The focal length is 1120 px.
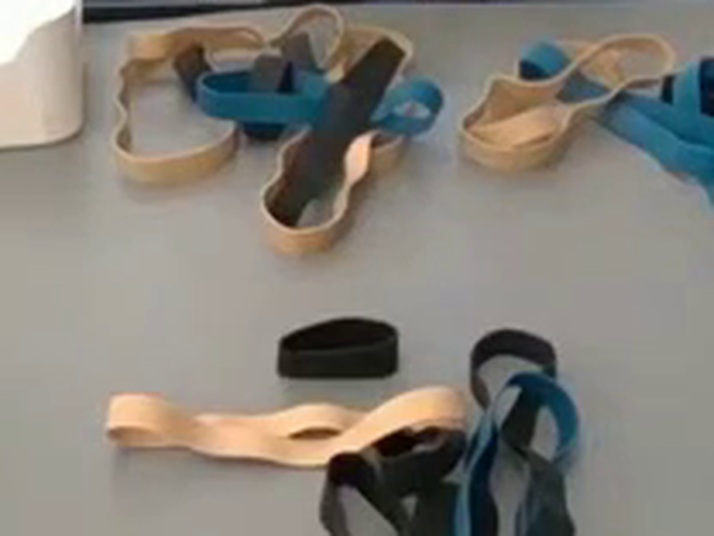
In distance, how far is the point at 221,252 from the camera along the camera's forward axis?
0.582 m

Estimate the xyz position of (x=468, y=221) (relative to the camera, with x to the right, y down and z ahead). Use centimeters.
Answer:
(5.7, -2.3, 60.5)

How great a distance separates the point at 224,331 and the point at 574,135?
0.259m

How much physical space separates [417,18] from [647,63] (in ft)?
0.518

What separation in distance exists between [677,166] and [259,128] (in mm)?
238

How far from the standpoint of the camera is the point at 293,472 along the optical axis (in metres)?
0.460

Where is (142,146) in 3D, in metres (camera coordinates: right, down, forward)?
(-0.126, -0.070, 0.655)

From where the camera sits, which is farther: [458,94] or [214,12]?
[214,12]

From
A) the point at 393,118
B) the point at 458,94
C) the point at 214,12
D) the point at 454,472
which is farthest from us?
the point at 214,12

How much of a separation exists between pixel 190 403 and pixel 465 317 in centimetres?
14.0

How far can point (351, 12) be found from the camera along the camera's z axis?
796mm

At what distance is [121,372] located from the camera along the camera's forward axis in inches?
19.91

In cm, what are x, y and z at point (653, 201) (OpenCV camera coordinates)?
(15.8, -3.4, 62.4)

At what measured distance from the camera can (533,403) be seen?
1.585 feet

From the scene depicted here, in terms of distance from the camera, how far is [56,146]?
0.661 metres

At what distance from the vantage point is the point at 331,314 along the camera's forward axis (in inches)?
21.35

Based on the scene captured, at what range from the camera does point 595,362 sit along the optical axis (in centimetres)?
51.8

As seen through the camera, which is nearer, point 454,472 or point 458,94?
point 454,472

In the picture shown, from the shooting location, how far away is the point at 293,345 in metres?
0.512

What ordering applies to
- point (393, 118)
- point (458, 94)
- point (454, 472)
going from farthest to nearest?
point (458, 94) → point (393, 118) → point (454, 472)

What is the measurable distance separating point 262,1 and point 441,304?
1.087 ft

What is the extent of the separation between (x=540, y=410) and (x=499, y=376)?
3.0 cm

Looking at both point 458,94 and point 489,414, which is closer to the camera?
point 489,414
